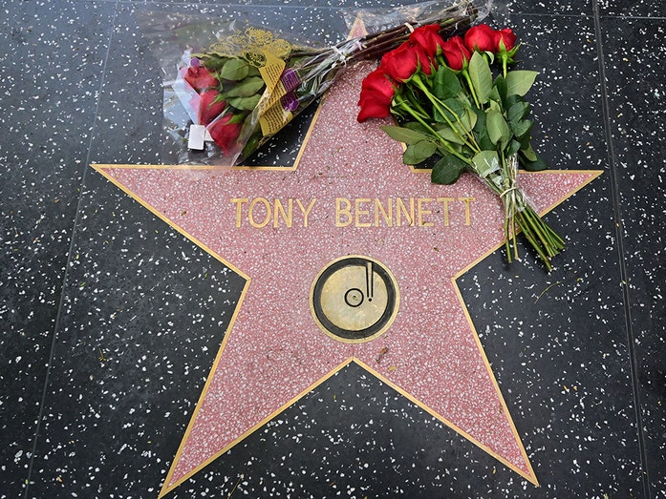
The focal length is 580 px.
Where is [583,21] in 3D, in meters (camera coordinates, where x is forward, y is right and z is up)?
(1.39, 0.61, 0.56)

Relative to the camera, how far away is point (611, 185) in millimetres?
1297

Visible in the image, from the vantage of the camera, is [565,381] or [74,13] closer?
[565,381]

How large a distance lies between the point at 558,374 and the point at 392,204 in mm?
506

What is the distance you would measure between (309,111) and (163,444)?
2.52 feet

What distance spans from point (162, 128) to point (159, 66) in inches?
6.3

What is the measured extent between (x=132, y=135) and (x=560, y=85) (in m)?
1.00

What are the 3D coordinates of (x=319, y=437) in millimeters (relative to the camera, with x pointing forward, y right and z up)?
(1184, -26, -381)

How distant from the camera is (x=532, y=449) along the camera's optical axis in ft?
3.83

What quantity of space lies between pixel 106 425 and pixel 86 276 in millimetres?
313

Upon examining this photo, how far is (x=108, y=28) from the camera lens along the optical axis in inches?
55.6

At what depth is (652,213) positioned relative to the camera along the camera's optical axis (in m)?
1.28

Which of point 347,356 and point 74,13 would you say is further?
point 74,13

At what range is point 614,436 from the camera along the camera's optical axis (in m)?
1.17

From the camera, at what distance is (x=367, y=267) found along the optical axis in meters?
1.24

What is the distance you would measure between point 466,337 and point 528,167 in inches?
15.8

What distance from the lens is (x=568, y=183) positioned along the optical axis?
4.19 feet

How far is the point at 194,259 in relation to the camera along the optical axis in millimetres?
1266

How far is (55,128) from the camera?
53.3 inches

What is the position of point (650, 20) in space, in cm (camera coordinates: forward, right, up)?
(140, 79, 57)
